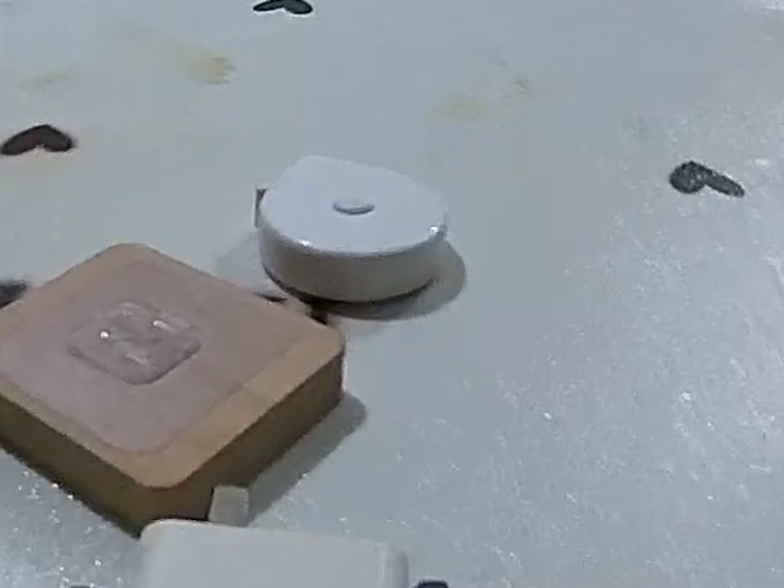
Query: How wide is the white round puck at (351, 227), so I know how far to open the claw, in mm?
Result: The white round puck at (351, 227): about 51 millimeters.
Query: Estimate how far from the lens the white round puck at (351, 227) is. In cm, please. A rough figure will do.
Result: The camera is 26 centimeters from the white round puck at (351, 227).
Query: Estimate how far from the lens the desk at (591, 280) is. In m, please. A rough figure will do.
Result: About 0.27 meters.
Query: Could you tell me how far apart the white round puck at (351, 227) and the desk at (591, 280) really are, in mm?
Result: About 68 millimeters, straight-line.
